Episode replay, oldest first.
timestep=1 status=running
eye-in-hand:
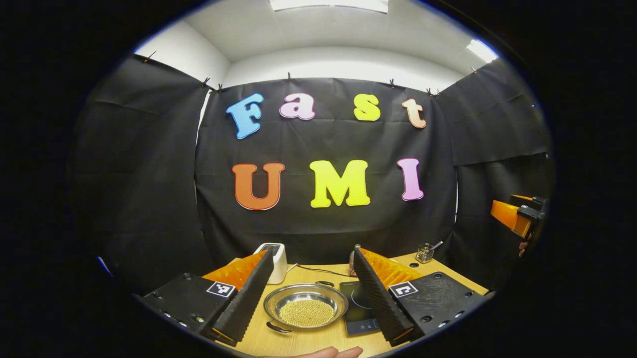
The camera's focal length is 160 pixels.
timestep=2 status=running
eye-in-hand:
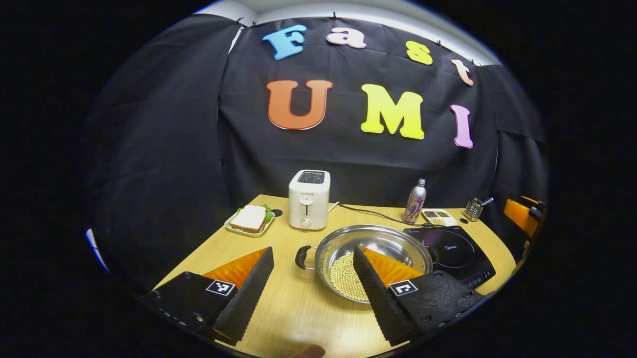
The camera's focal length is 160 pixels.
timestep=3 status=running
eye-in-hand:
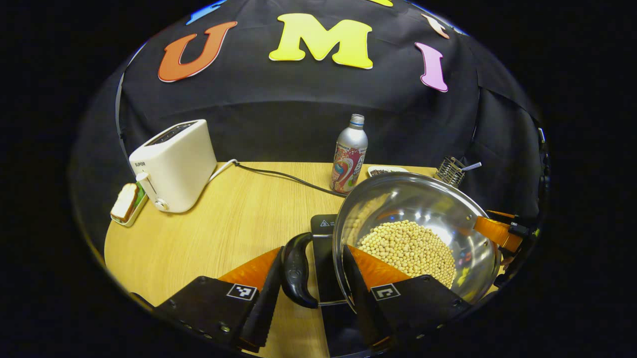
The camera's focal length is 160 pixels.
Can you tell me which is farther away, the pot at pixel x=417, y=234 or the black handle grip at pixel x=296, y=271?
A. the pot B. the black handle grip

A. the pot

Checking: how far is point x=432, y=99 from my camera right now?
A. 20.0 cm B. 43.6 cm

B. 43.6 cm

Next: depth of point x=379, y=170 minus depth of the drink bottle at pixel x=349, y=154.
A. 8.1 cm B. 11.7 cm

B. 11.7 cm

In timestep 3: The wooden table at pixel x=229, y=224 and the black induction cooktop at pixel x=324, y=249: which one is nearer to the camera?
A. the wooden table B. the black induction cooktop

B. the black induction cooktop

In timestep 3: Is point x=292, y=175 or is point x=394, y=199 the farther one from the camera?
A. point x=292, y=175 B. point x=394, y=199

A. point x=292, y=175

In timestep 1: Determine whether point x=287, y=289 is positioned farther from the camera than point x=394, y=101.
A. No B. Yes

A. No

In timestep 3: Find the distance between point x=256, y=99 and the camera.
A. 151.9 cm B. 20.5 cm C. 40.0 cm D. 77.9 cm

C. 40.0 cm

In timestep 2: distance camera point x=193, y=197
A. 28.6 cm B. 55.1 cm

B. 55.1 cm

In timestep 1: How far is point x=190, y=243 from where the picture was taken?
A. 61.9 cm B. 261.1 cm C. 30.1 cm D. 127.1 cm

A. 61.9 cm

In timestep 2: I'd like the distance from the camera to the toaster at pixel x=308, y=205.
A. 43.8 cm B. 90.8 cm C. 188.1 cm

A. 43.8 cm

